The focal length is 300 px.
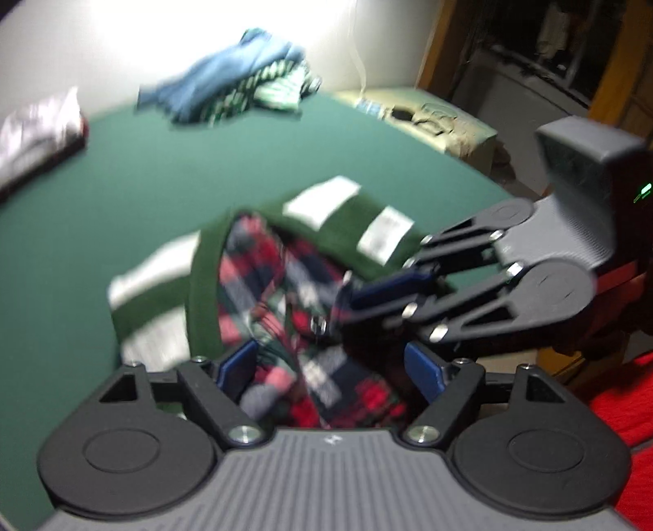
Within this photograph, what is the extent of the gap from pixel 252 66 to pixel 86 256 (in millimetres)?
412

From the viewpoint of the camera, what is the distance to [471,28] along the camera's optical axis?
108.9 centimetres

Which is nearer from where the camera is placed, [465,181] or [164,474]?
[164,474]

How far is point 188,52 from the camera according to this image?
1.668 feet

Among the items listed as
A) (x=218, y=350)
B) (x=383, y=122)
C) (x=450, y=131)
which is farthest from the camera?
(x=450, y=131)

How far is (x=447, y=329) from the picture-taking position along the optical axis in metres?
0.14

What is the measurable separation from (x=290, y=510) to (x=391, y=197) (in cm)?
35.2

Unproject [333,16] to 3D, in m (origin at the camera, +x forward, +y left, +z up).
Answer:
(0.691, 0.008, 0.797)

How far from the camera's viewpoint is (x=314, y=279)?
20.0 centimetres

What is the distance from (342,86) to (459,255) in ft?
3.27

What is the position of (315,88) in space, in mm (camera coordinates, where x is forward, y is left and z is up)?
(580, 45, 410)

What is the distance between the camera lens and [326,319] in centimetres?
17.9

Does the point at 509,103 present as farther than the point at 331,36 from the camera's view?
Yes

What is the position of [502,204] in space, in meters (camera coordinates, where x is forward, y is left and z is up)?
(0.191, -0.119, 0.050)

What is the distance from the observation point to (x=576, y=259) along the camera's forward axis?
120 millimetres

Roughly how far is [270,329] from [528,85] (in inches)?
98.46

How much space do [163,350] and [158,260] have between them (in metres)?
0.07

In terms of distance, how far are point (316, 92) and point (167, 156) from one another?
39.3 cm

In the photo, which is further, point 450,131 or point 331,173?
point 450,131

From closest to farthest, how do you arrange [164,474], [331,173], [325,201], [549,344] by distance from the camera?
[164,474] → [549,344] → [325,201] → [331,173]

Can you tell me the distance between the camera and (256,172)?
0.34 m

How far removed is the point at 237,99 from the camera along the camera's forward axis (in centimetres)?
43.8

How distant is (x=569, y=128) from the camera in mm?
120
